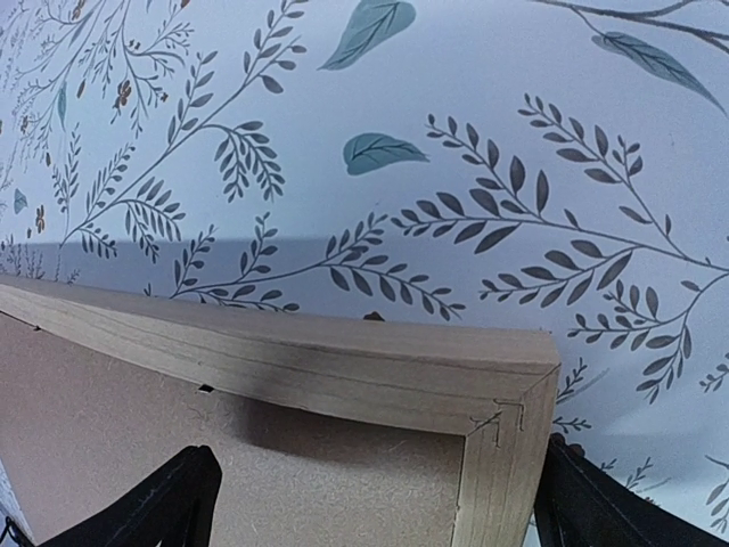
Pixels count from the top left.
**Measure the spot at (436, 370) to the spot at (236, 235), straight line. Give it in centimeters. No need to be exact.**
Just about 8cm.

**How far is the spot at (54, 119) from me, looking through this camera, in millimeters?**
Roughly 165mm.

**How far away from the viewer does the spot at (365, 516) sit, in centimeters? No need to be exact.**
The camera is 10cm from the spot at (365, 516).

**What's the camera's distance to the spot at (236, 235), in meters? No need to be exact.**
Approximately 0.12m.

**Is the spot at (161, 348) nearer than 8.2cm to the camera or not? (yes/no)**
no

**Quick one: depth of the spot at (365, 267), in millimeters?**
107mm, roughly.

